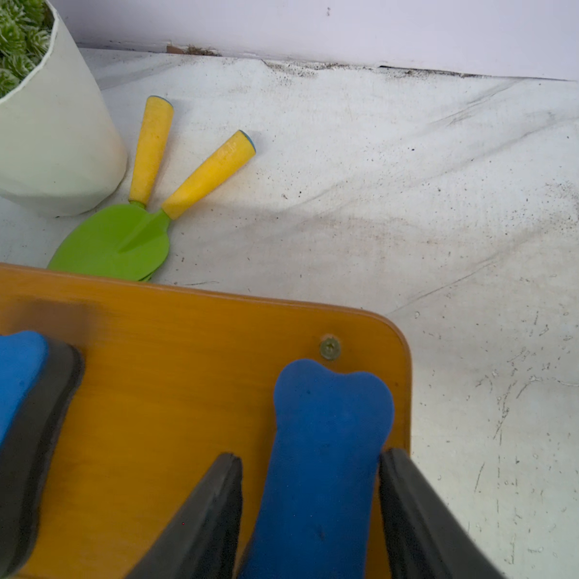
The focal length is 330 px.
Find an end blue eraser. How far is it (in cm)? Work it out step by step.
Location: (326, 416)
Edges: (268, 468), (374, 488)
Apparent size = √((374 - 268)² + (488 - 468)²) = 108 px
Real size ≈ 3.0 cm
Distance from the camera = focal length · real size / apparent size = 330 · 3.0 / 108 = 9.2 cm
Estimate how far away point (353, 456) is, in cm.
9.1
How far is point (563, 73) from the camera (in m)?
0.36
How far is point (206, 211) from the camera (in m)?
0.32
